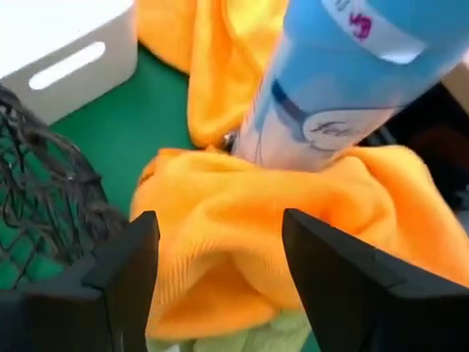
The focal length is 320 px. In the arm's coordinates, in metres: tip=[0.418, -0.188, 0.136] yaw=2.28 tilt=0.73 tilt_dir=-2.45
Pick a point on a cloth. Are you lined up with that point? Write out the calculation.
Cloth: at (219, 198)
Spot straight below the gripper: (211, 245)
Gap right in the image ~ 0.005 m
Gap up in the image ~ 0.022 m
Image right, in the arm's axes = (cos(yaw), sin(yaw)) = (cos(2.28), sin(2.28)) = (-0.651, 0.759)
Image up, in the arm's axes = (-sin(yaw), cos(yaw)) = (-0.759, -0.651)
Move = gap right * image right + gap up * image up = 0.005 * (-0.651, 0.759) + 0.022 * (-0.759, -0.651) = (-0.020, -0.011) m
Target = tip + move = (0.418, -0.188) + (-0.020, -0.011) = (0.398, -0.199) m
Length of the move = sqrt((-0.020)**2 + (-0.011)**2) = 0.023 m
Lined up (within 0.02 m)? 0.023 >= 0.02, so no
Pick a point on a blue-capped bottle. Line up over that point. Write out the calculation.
Blue-capped bottle: at (366, 50)
Spot straight below the gripper: (211, 245)
Gap right in the image ~ 0.042 m
Gap up in the image ~ 0.047 m
Image right, in the arm's axes = (cos(yaw), sin(yaw)) = (cos(2.28), sin(2.28)) = (-0.651, 0.759)
Image up, in the arm's axes = (-sin(yaw), cos(yaw)) = (-0.759, -0.651)
Move = gap right * image right + gap up * image up = 0.042 * (-0.651, 0.759) + 0.047 * (-0.759, -0.651) = (-0.063, 0.001) m
Target = tip + move = (0.418, -0.188) + (-0.063, 0.001) = (0.355, -0.187) m
Length of the move = sqrt((-0.063)**2 + 0.001**2) = 0.063 m
Lined up already (within 0.02 m)? 0.063 >= 0.02, so no
